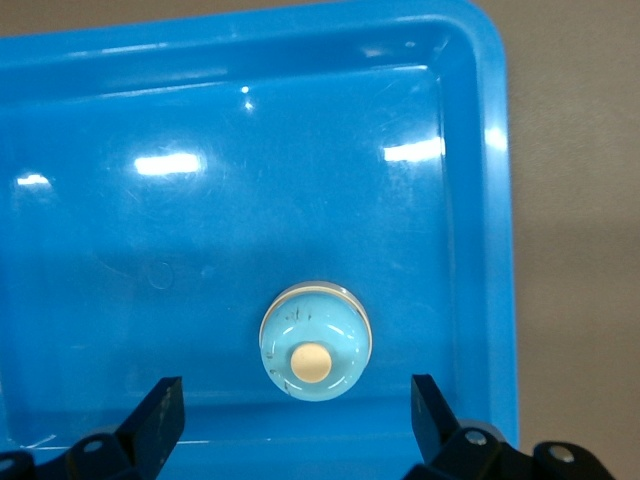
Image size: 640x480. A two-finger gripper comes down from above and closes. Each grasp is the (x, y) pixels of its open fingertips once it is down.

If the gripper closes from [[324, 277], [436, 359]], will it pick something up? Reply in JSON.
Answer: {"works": false, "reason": "slips"}

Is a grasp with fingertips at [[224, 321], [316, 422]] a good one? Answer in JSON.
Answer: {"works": false, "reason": "slips"}

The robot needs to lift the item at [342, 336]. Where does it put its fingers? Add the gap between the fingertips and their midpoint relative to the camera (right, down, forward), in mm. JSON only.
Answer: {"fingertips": [[242, 319], [389, 347]], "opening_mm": 84, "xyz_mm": [-4, 52, 217]}

